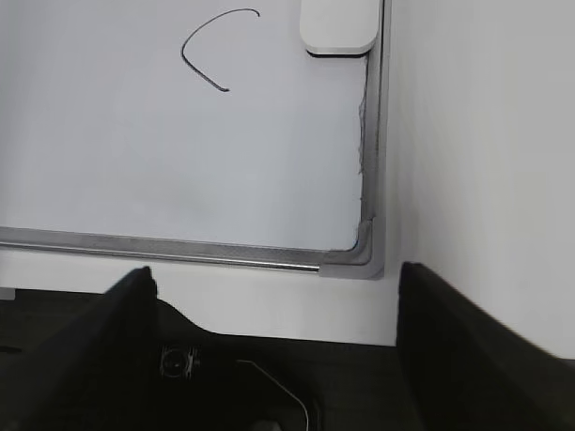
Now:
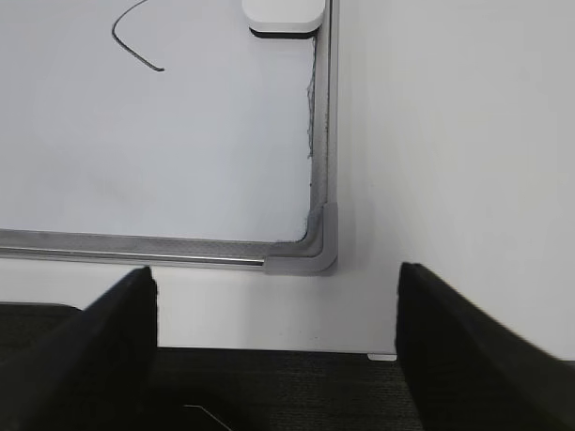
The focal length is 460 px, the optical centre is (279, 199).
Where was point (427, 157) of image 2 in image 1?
[470, 172]
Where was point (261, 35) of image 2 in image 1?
[316, 55]
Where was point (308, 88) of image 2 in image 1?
[360, 107]
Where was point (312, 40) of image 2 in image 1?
[364, 59]
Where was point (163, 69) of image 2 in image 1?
[227, 90]
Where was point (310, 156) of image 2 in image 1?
[361, 172]
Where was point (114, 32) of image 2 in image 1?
[183, 53]
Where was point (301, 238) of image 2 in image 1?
[352, 246]
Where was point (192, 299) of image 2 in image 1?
[258, 297]
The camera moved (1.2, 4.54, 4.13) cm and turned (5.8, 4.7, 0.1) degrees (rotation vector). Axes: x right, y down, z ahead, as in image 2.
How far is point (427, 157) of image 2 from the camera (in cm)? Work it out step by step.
Same point in image 1: (470, 172)
Lens distortion: small
Corrected for the turn = (470, 172) rotated by (-5.8, -4.7, -0.1) degrees = (427, 218)
Shift in y = 218 − 157 = 61 px
Pixels from centre = 218 − 199 = 19 px
Depth = (focal length × move down − pixels from centre × move ahead) / shift = (460 × 4.54 − 19 × 4.13) / 61 = (2088.4 − 78.47) / 61 = 2009.93 / 61 = 32.9 cm
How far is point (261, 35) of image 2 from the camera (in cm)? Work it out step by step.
Same point in image 1: (316, 55)
Lens distortion: small
Corrected for the turn = (316, 55) rotated by (-5.8, -4.7, -0.1) degrees = (277, 105)
Shift in y = 105 − 35 = 70 px
Pixels from centre = 105 − 199 = -94 px
Depth = (focal length × move down − pixels from centre × move ahead) / shift = (460 × 4.54 − (-94) × 4.13) / 70 = (2088.4 − (-388.22)) / 70 = 2476.62 / 70 = 35.4 cm
